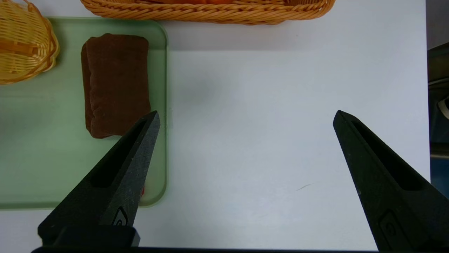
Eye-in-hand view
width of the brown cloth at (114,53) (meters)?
0.085 m
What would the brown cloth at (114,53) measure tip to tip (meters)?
0.123 m
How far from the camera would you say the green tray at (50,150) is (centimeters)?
32.2 cm
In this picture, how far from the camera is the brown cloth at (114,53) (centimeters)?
27.5 cm
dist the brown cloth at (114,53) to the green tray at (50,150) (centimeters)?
17.5 cm
